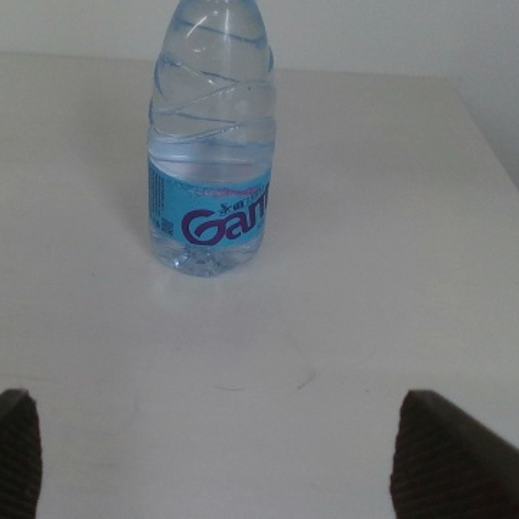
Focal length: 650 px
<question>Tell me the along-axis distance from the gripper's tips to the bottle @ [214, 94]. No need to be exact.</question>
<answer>About 8 in along the axis.</answer>
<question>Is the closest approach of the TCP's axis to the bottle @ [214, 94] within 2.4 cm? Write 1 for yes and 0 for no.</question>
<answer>0</answer>
